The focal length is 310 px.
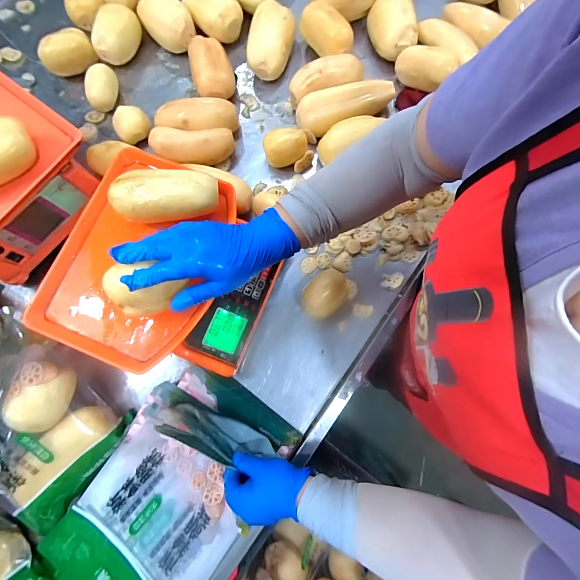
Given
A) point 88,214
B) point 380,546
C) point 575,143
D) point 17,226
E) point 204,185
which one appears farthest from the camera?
point 17,226

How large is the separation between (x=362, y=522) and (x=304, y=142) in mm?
556

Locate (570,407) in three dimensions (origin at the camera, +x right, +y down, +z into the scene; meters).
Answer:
(0.155, 0.065, 0.168)

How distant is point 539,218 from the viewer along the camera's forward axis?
0.616 ft

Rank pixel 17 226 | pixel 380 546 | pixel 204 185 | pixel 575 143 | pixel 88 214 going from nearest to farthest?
pixel 575 143, pixel 380 546, pixel 204 185, pixel 88 214, pixel 17 226

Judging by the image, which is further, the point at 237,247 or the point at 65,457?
the point at 65,457

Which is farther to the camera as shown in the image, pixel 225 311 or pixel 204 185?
pixel 225 311

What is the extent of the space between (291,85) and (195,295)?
451 mm

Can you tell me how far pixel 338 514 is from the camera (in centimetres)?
34.6

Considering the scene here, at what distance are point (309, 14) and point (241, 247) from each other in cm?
53.3

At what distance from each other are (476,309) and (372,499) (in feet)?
0.851

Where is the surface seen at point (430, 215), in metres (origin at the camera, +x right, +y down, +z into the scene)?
(0.252, -0.135, 0.542)

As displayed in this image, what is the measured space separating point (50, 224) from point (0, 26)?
53.7cm

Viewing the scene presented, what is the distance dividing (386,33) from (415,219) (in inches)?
14.40

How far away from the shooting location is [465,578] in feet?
0.951

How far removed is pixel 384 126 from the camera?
1.110 feet

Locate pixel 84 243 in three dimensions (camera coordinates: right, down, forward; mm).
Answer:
(-294, -68, 450)

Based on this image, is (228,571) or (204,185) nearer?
(204,185)

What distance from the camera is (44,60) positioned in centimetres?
59.6

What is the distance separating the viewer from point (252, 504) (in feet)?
1.290

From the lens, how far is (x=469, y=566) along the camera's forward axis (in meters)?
0.276

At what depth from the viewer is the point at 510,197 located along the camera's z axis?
203 mm

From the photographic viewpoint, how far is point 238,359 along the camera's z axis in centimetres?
49.7
